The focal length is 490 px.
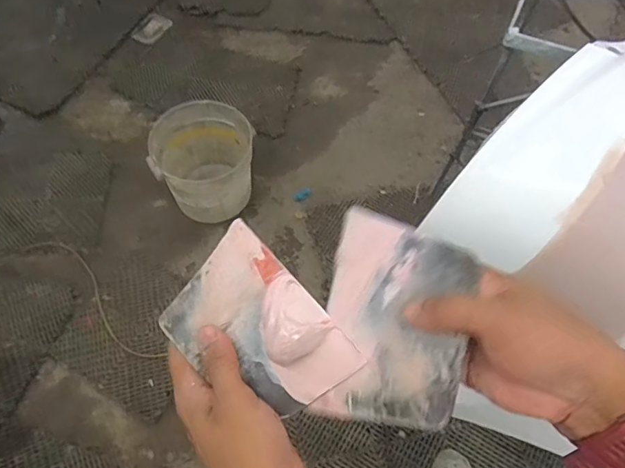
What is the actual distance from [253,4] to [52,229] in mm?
1231

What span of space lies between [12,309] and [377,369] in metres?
1.54

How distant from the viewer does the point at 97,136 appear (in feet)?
6.01

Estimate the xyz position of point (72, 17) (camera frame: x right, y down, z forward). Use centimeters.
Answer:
(-102.5, -92.4, 209.2)

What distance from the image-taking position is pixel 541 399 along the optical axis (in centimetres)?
30.2

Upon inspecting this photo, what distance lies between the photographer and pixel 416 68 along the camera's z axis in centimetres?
206.2

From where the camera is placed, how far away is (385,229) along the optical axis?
34.8cm

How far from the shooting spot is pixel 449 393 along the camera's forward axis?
31.5 cm

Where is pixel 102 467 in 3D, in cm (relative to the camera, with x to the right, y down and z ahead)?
(-57.3, 63.6, 133.2)

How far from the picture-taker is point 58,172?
68.88 inches

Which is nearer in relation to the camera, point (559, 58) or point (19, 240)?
point (559, 58)

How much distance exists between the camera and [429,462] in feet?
4.45

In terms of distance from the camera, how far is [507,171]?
722 millimetres

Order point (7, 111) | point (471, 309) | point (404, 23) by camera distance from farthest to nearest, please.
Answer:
1. point (404, 23)
2. point (7, 111)
3. point (471, 309)

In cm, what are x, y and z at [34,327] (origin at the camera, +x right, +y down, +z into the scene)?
(-85.3, 28.8, 150.1)

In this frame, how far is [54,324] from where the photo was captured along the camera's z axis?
4.960ft

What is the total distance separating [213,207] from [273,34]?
0.95 meters

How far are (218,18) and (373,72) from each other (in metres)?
0.70

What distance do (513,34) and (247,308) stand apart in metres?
0.66

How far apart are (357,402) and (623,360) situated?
0.16 metres

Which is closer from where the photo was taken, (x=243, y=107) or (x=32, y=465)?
(x=32, y=465)

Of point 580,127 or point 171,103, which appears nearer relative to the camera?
point 580,127

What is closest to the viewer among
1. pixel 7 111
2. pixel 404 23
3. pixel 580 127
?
pixel 580 127
